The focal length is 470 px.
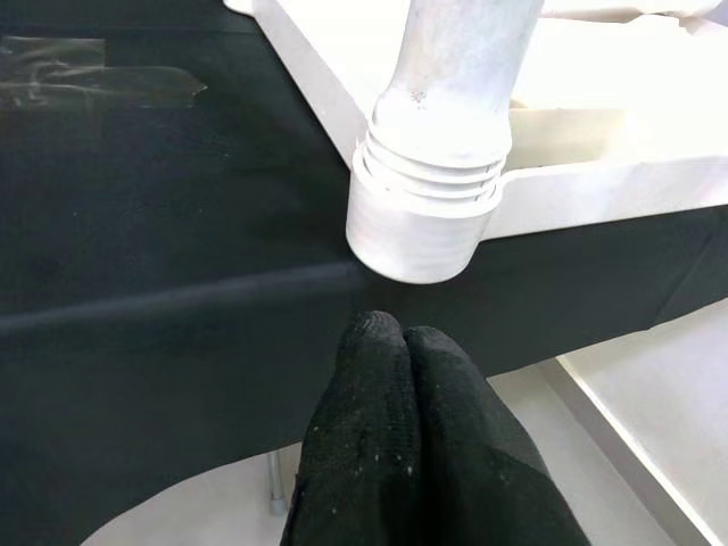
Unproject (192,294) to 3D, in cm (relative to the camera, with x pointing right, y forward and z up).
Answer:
(-6.8, 18.2, -0.8)

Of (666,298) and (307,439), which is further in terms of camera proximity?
(666,298)

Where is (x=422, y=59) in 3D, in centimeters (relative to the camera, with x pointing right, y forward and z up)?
(1.7, 14.0, 6.5)

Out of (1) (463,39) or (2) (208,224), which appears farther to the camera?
(2) (208,224)

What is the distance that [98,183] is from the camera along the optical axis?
21.7 cm

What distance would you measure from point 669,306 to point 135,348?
0.359 meters

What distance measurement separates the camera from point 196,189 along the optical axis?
0.226 meters

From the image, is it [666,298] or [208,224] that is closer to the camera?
[208,224]

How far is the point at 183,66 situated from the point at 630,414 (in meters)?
0.943

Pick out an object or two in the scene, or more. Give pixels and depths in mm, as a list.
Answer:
- table leg (454, 67): 137 mm

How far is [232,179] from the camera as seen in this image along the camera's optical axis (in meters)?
0.235

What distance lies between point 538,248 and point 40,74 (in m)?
0.309

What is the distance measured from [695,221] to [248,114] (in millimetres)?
286

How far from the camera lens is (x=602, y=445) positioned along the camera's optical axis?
92.7cm

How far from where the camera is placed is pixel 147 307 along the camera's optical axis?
176mm

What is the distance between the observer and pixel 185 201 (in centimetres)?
21.7

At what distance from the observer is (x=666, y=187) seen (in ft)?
0.828

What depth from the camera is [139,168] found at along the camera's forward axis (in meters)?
0.231
